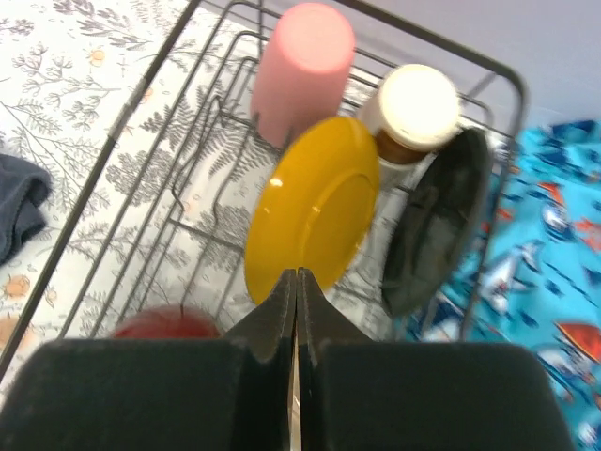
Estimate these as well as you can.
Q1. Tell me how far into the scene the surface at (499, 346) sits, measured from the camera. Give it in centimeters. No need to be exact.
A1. Roughly 3 centimeters.

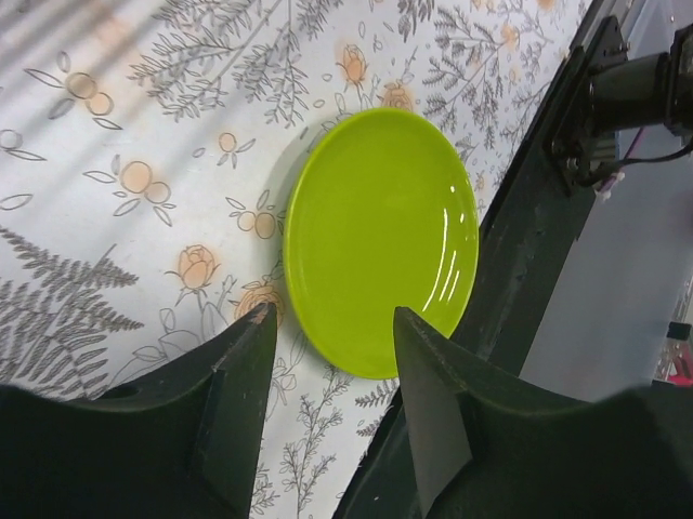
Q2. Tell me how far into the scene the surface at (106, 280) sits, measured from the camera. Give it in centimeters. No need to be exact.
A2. Roughly 16 centimeters.

